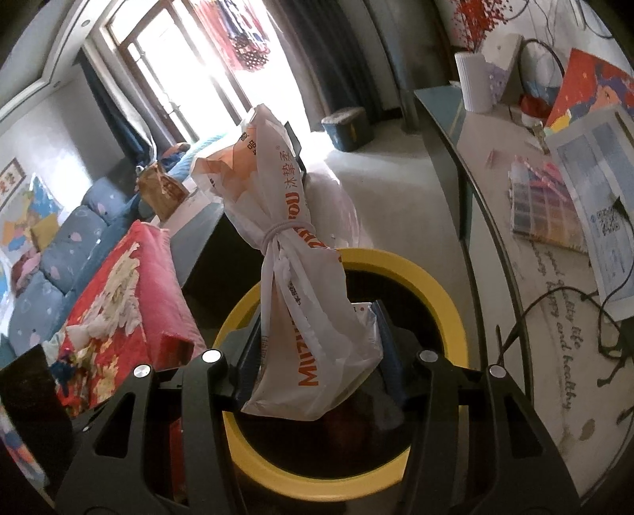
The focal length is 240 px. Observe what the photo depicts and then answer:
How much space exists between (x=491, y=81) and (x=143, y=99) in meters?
3.066

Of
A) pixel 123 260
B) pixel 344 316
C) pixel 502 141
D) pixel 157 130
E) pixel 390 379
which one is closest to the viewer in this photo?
pixel 390 379

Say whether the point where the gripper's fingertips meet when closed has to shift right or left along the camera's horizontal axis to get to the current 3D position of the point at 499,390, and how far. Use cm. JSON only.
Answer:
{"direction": "right", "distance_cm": 5.6}

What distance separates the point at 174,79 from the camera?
1778mm

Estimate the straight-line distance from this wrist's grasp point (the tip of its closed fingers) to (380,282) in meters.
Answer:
0.155

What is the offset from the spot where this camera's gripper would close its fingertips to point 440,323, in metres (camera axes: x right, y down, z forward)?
(0.107, 0.027, 0.061)

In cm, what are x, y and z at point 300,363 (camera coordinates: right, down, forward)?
(-0.7, 4.5, 9.0)

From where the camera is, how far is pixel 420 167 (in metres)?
1.172

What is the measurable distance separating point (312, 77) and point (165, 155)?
174.9 cm

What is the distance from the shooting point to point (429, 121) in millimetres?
701

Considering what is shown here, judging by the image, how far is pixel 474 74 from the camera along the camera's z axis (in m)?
0.460

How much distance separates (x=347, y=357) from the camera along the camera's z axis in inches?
3.52

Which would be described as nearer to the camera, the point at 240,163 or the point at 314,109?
the point at 240,163

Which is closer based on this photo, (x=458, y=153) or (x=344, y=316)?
(x=344, y=316)

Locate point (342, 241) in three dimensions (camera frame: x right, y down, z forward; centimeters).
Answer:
(10.8, -4.4, 105.5)

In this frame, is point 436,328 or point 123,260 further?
point 123,260

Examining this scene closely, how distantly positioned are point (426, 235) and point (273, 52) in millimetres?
2545

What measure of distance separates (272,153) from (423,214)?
97.2 cm

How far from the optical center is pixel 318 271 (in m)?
0.103

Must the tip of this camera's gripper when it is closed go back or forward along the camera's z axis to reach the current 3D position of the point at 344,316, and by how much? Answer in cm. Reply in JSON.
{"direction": "back", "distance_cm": 3.0}

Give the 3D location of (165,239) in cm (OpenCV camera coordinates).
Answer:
(-50.1, -4.0, 69.4)

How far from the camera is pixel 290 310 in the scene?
95mm

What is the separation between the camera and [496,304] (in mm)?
344

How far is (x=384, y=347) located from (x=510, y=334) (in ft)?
0.985

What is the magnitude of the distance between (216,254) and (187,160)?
1407mm

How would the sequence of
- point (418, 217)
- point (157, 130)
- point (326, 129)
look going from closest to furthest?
point (418, 217), point (326, 129), point (157, 130)

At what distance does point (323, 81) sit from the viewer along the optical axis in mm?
1471
